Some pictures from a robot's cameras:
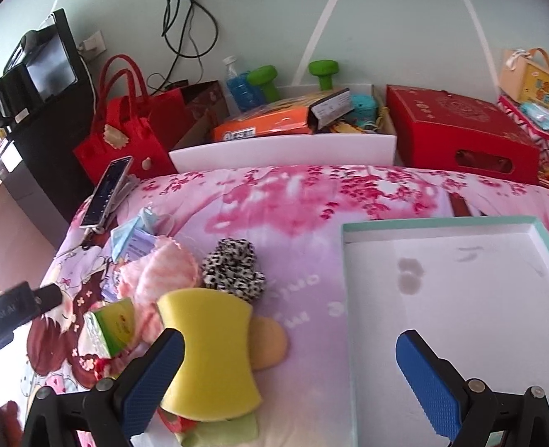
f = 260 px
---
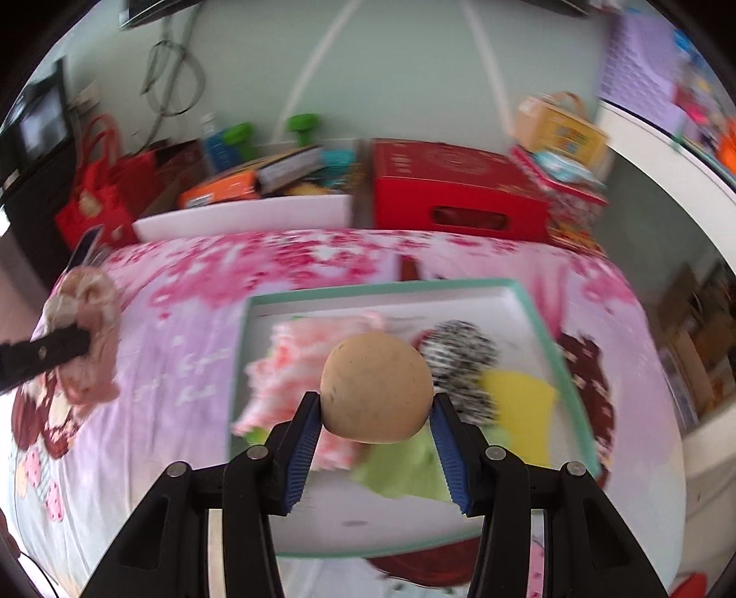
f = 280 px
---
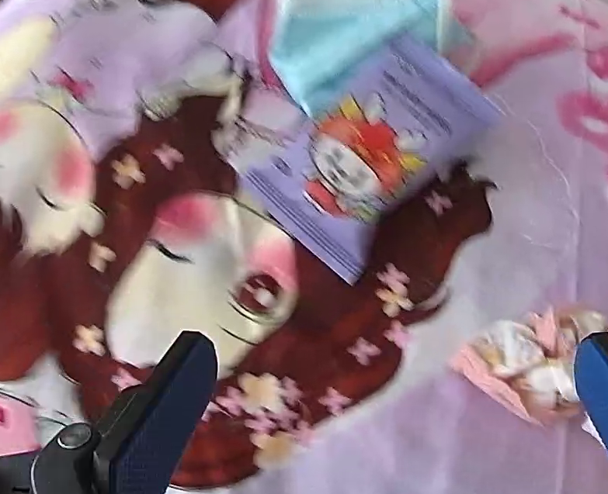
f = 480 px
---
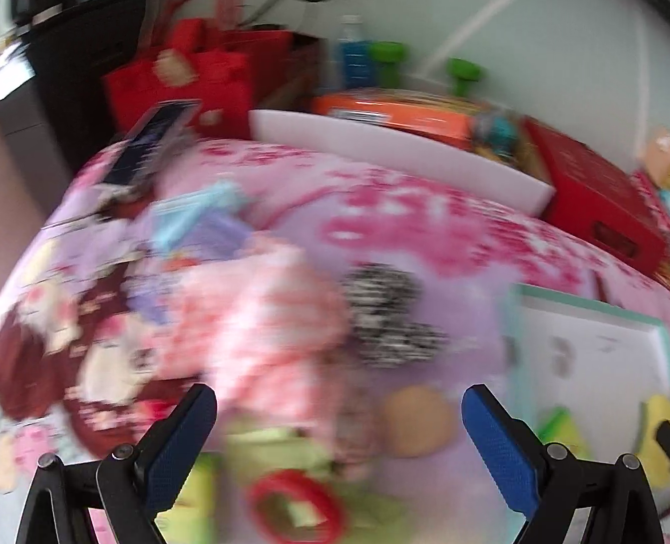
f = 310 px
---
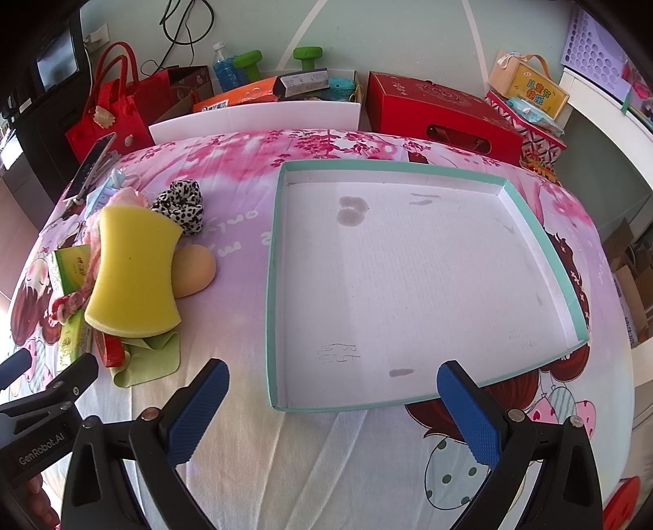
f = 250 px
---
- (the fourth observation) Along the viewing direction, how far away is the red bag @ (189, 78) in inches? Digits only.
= 14.2
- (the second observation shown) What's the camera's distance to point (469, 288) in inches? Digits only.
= 11.8
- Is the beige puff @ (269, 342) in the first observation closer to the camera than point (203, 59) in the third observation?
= yes
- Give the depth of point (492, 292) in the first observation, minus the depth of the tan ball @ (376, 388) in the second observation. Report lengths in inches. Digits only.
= 3.2
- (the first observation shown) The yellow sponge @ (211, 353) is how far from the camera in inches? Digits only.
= 6.3
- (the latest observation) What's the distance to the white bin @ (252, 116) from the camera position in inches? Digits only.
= 13.4
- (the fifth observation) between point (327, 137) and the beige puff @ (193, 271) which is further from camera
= point (327, 137)
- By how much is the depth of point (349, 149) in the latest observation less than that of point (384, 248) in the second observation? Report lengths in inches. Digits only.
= 2.2
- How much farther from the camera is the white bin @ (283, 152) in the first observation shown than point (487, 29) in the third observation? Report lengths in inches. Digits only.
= 6.6
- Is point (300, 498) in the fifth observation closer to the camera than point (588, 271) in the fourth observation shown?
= yes
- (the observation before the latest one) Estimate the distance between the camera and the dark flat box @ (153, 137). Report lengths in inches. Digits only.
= 12.6
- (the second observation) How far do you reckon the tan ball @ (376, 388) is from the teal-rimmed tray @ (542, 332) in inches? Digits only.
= 9.0
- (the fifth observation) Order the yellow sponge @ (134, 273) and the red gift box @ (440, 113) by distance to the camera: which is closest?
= yellow sponge
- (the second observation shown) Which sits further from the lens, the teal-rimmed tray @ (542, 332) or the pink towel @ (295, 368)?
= teal-rimmed tray
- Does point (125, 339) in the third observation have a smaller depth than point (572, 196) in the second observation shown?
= yes
